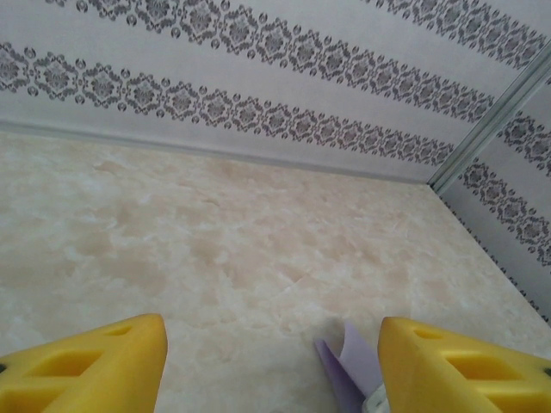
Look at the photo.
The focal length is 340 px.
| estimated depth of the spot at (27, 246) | 36.3 cm. |
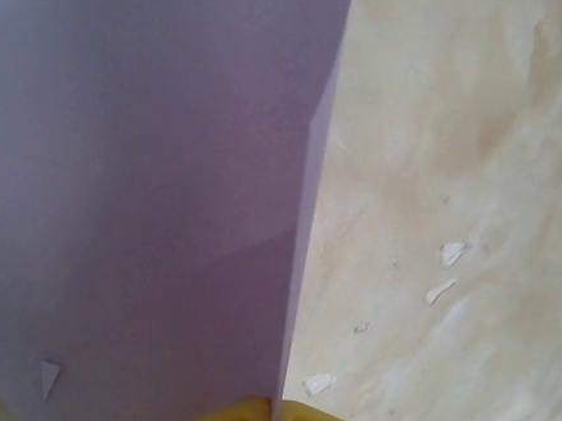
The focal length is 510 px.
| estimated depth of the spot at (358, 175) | 11.1 cm. |
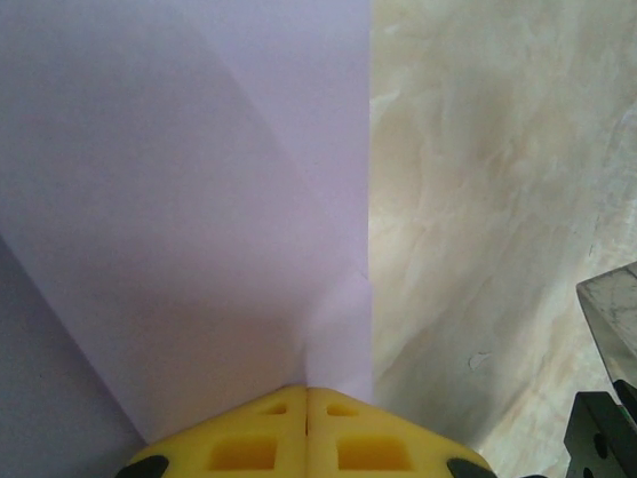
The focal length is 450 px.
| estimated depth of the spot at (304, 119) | 7.9 cm. |
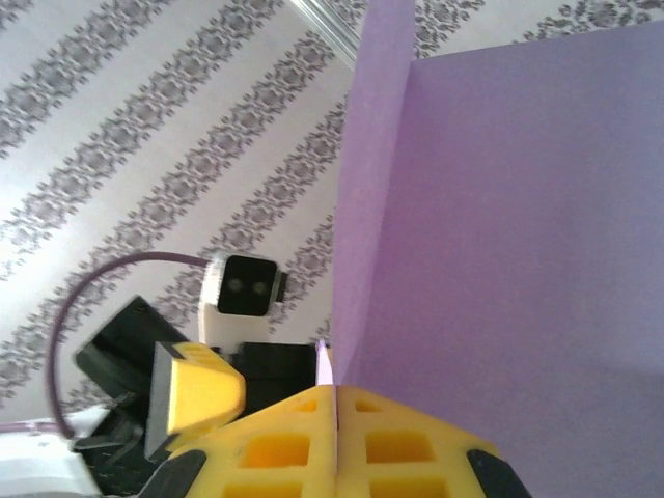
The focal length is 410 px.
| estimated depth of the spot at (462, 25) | 58.8 cm. |
